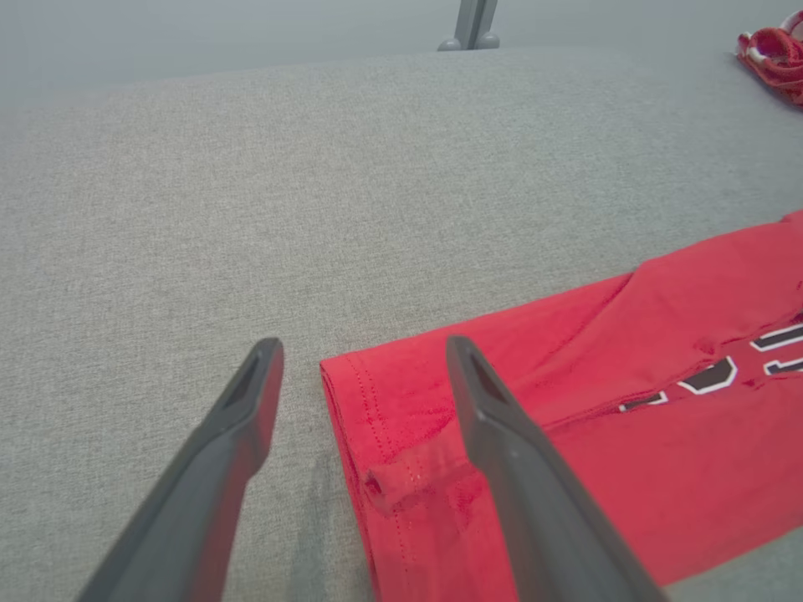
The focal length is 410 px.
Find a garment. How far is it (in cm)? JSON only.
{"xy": [714, 466], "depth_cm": 18.7}
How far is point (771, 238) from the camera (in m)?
0.25
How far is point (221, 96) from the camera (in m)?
0.34
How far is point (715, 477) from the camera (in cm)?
18.5
